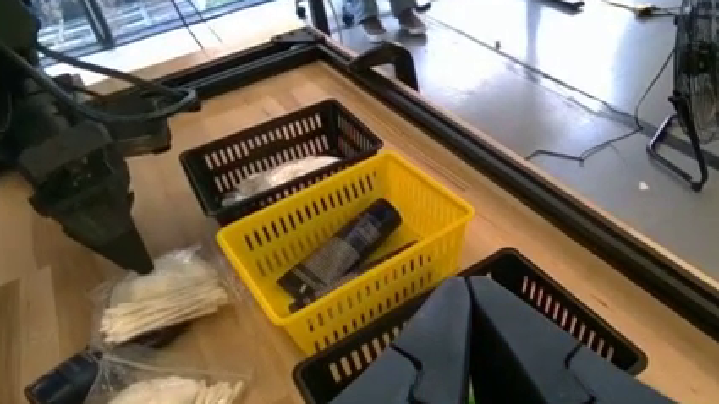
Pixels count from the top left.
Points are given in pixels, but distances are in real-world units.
A straight line from the spot at pixel (395, 252) to the spot at pixel (61, 272) would be 29 cm long.
A straight line from the spot at pixel (16, 386) to the spot at pixel (78, 213) would be 12 cm long.
A straight line from the spot at pixel (186, 7) to the spot at pixel (75, 24) would be 64 cm long.
The image puts the spot at pixel (186, 7) at a depth of 354 cm.
